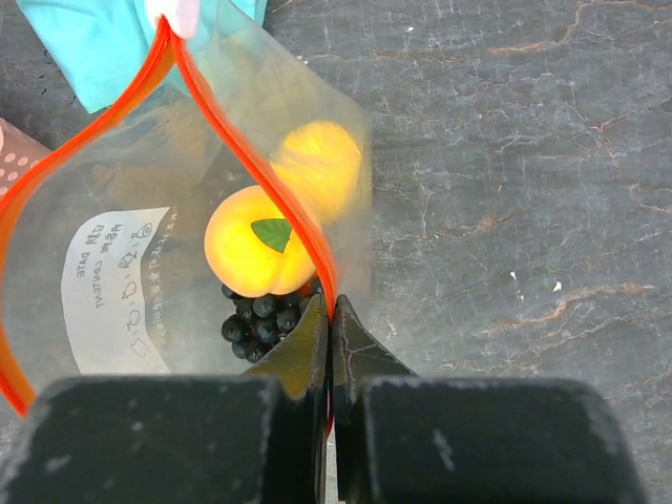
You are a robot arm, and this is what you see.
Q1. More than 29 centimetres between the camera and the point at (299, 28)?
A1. yes

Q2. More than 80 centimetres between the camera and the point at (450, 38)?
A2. no

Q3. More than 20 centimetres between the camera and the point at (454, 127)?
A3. yes

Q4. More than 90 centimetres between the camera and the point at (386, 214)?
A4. no

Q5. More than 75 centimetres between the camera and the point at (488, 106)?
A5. no

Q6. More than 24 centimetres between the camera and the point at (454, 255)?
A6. yes

